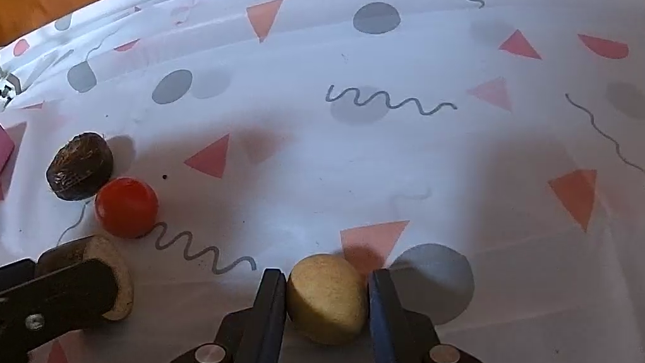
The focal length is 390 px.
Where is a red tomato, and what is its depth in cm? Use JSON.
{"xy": [125, 204], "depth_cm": 15.3}
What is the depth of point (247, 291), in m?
0.134
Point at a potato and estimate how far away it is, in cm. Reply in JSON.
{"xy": [328, 304], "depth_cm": 10.8}
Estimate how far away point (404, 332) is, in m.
0.087
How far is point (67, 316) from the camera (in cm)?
9.6
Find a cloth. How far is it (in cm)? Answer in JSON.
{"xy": [560, 130], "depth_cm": 15.6}
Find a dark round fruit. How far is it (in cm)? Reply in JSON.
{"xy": [79, 170], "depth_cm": 17.9}
